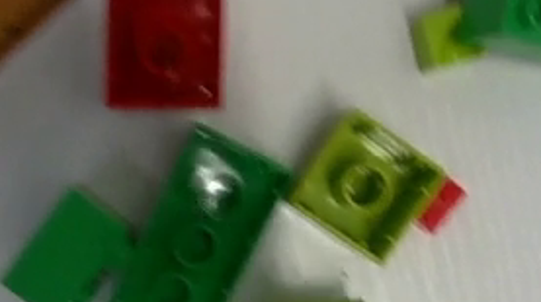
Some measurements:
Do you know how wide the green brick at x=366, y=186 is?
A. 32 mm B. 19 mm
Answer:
A
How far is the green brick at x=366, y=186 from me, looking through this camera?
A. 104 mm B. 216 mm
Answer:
B
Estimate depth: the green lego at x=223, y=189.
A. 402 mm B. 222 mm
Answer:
B
